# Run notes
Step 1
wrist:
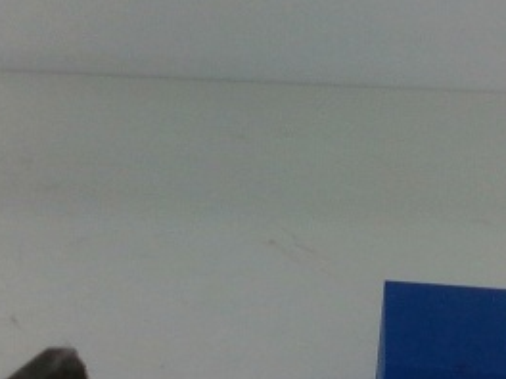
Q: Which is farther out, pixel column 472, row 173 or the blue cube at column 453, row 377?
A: pixel column 472, row 173
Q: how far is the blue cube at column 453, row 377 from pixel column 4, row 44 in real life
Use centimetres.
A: 48 centimeters
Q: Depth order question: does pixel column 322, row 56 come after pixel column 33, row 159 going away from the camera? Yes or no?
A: yes
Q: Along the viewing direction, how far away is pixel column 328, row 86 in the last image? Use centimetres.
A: 65 centimeters
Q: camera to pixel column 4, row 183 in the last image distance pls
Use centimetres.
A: 50 centimeters
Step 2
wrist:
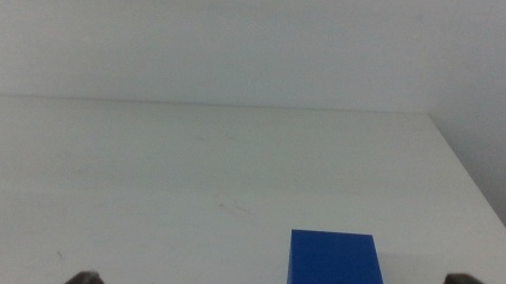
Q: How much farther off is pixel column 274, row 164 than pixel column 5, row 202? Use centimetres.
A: 8 centimeters
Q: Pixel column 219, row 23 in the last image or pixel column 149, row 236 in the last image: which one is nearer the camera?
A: pixel column 149, row 236 in the last image
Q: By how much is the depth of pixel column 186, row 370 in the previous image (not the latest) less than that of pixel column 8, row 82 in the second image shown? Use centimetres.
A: 28 centimeters
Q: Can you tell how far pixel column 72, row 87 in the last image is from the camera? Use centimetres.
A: 64 centimeters
